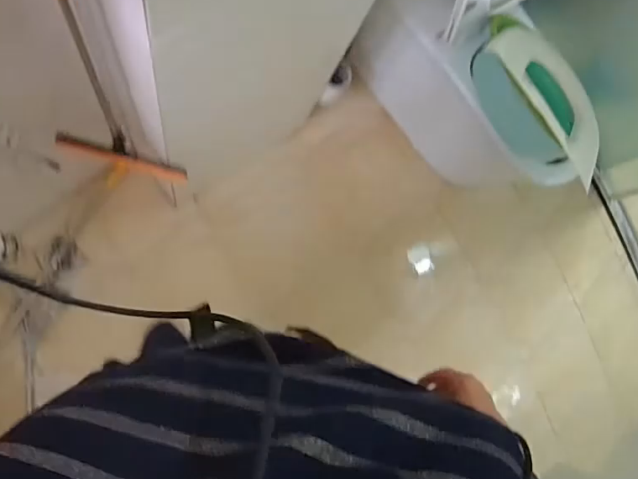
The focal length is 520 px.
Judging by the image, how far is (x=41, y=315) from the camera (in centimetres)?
126.0

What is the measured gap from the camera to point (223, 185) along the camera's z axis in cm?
137.3

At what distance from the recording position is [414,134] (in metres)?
1.50

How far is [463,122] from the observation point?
1.30 metres

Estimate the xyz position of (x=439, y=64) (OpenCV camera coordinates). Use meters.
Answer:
(0.312, -0.422, 1.198)

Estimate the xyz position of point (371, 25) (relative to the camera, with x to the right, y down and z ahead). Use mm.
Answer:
(159, -549, 1262)

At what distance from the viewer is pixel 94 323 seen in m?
1.33

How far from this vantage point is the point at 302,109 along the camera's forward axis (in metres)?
1.40

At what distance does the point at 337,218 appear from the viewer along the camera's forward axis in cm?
139.5

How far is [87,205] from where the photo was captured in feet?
4.17

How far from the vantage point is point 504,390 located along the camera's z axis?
1.57m
